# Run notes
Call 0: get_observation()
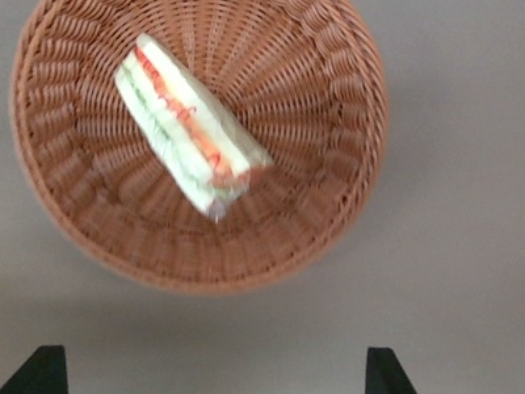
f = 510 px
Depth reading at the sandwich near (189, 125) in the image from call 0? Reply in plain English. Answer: It's about 35.3 cm away.
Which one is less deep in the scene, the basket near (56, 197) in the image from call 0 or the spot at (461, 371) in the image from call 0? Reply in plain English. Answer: The basket near (56, 197) in the image from call 0, it seems.
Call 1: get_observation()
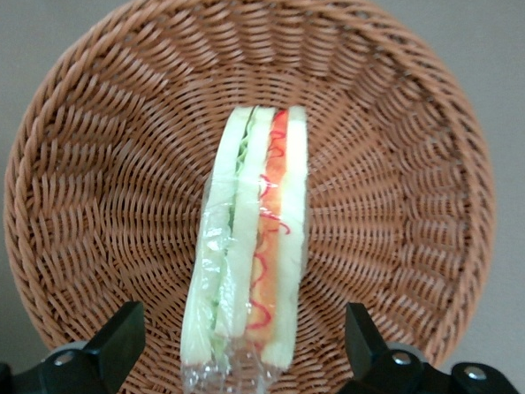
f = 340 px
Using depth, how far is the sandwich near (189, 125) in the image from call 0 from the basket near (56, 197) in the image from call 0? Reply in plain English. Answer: Just about 14.6 cm.
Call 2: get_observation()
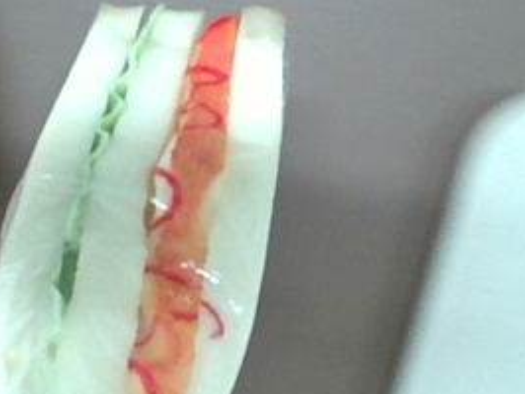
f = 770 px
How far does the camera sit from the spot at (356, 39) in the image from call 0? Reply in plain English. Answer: Somewhere near 37.2 cm.
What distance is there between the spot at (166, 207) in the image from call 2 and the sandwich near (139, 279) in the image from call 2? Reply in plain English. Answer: Roughly 1.7 cm.
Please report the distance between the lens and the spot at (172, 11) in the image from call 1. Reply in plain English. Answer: It's about 19.0 cm away.
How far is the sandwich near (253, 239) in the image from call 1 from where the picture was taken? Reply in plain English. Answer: The camera is 16.1 cm from the sandwich near (253, 239) in the image from call 1.
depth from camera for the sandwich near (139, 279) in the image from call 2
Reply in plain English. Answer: 14.3 cm or so.
